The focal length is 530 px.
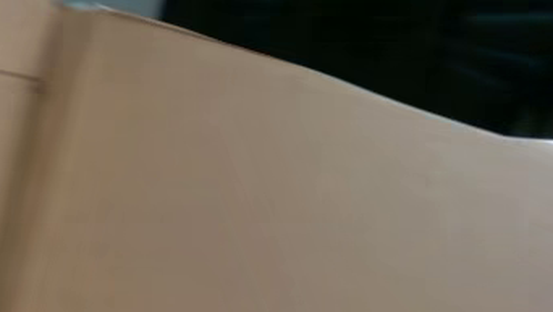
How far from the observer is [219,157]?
0.597m

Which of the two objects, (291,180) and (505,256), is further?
(291,180)

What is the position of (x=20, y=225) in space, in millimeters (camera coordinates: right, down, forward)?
(-344, 92, 667)

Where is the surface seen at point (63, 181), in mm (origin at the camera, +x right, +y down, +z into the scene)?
(-274, 33, 651)

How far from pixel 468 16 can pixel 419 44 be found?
0.250 meters

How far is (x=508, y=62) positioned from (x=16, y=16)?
8.314 feet

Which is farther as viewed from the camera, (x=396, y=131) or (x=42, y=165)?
(x=42, y=165)

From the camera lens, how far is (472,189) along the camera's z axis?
0.528m

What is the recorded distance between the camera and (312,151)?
22.44 inches

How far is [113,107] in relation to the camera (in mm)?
636

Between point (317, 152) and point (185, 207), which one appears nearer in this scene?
point (317, 152)

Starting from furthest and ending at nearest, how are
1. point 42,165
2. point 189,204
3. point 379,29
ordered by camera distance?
1. point 379,29
2. point 42,165
3. point 189,204

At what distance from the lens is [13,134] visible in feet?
2.087

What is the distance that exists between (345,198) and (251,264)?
0.127m

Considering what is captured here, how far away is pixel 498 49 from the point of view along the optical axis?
270.2 centimetres

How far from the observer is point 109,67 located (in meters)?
0.640

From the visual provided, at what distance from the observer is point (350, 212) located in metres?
0.557

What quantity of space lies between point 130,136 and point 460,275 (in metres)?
0.397

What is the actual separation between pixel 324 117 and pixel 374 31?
2.374 meters

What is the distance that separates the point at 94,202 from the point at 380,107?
1.176 ft

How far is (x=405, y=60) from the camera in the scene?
279.2 cm

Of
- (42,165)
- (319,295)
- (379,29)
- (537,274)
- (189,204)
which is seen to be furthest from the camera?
(379,29)

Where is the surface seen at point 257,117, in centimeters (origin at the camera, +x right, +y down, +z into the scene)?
(-2.2, -4.2, 58.7)
